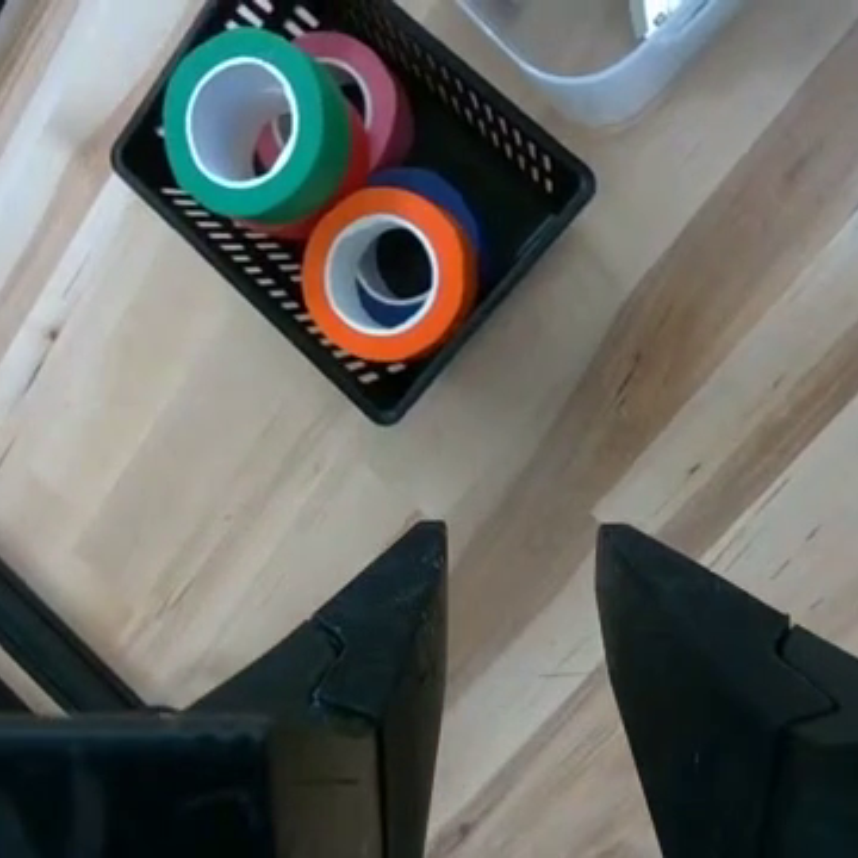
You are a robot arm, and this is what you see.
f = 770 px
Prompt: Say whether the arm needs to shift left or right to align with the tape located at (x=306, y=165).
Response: Left

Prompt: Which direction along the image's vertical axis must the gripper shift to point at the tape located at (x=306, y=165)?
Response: Up

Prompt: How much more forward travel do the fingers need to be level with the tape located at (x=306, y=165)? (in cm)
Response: ~17.0cm

